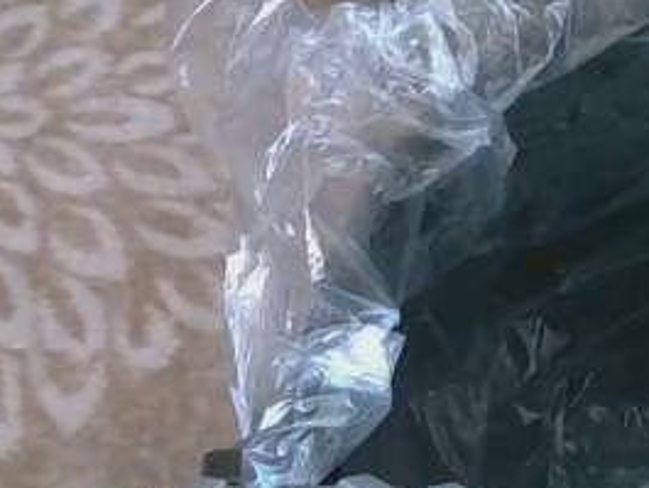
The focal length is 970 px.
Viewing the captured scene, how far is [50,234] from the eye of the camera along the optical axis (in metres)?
0.546

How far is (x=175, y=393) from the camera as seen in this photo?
512 mm

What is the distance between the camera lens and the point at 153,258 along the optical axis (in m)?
0.552

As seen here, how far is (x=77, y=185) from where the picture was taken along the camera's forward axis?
1.861 ft

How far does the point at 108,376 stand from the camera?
509mm

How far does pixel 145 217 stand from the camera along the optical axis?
1.856 ft

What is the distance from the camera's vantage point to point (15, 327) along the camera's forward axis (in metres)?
0.511

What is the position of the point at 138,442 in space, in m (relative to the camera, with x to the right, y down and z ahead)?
(-0.097, 0.103, 0.494)

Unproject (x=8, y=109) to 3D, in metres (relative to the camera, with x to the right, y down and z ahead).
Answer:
(-0.197, -0.084, 0.587)

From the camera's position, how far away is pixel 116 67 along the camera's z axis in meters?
0.622

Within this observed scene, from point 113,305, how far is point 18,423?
8.4 centimetres

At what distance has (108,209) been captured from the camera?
0.564 m

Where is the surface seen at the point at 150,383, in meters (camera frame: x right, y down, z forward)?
(-0.094, 0.075, 0.512)
